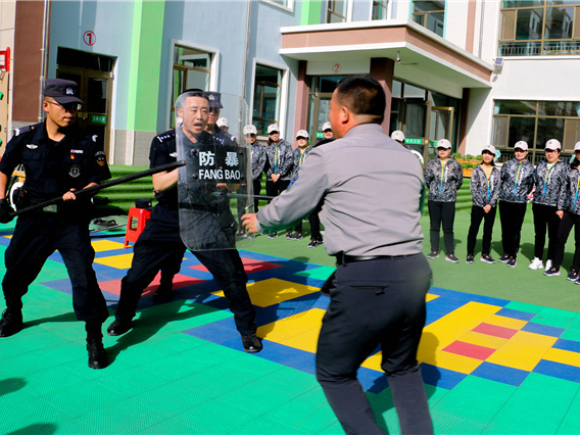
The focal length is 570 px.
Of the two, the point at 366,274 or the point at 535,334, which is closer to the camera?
the point at 366,274

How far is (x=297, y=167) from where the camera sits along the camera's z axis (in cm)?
1053

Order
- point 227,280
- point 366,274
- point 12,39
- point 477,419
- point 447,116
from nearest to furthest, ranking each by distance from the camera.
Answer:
point 366,274 → point 477,419 → point 227,280 → point 12,39 → point 447,116

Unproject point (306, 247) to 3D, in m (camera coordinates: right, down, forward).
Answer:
(0.29, 0.51, 9.67)

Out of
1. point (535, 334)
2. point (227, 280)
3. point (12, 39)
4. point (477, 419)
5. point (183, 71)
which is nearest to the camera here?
point (477, 419)

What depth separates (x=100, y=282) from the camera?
6371 mm

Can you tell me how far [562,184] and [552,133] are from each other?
49.0 ft

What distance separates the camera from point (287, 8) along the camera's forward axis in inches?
710

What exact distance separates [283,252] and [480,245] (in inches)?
172

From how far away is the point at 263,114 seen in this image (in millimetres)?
18123

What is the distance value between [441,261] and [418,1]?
18.7 m

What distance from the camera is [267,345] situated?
15.2 ft

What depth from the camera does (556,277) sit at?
826 cm

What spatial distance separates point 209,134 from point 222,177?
1.03 ft

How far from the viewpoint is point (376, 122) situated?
104 inches

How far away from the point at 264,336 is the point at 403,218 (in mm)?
2677

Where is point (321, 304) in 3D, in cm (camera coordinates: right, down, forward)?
(33, 92, 600)

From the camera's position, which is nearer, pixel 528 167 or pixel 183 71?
pixel 528 167

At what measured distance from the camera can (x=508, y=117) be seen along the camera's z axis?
22503 millimetres

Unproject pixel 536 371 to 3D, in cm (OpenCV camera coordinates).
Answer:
(191, 119, 436)

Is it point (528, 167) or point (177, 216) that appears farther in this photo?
point (528, 167)

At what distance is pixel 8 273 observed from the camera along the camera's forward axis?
4.34 m

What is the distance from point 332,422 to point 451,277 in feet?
16.4
